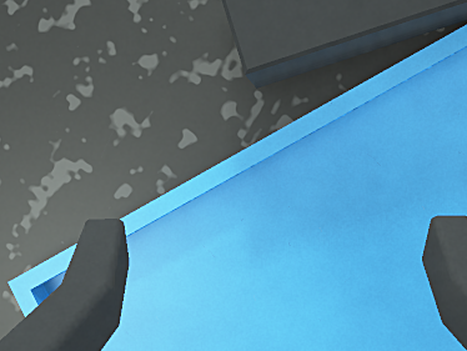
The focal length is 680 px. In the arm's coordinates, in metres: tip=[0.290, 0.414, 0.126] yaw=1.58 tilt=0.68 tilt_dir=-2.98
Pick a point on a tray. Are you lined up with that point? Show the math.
Tray: at (336, 241)
Going straight down, the gripper lands at: (291, 213)
Offset right in the picture ≈ 0.015 m
Offset up in the picture ≈ -0.010 m
Picture right, in the arm's axes = (cos(yaw), sin(yaw)) = (cos(1.58), sin(1.58)) = (-0.009, 1.000)
Picture up, in the arm's axes = (-sin(yaw), cos(yaw)) = (-1.000, -0.009)
Move = offset right × picture right + offset up × picture up = 0.015 × (-0.009, 1.000) + (-0.010) × (-1.000, -0.009) = (0.010, 0.015) m
Target = tip + move = (0.290, 0.414) + (0.010, 0.015) = (0.300, 0.429) m
Distance to move = √(0.010² + 0.015²) = 0.018 m
Lined up (within 0.02 m)? 0.018 < 0.02, so yes
